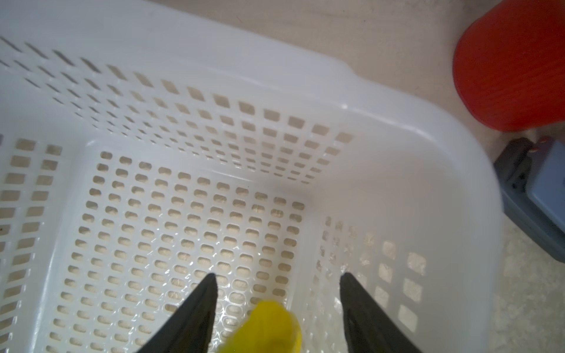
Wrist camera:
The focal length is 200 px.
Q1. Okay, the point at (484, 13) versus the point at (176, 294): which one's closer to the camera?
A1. the point at (176, 294)

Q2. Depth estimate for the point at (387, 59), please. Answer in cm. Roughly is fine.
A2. approximately 18cm

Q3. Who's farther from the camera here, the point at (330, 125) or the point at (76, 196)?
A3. the point at (76, 196)

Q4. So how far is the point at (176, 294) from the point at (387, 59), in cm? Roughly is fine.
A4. approximately 26cm

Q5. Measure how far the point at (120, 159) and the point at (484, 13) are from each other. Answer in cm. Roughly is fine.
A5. approximately 35cm

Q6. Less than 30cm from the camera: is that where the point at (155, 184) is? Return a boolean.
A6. true

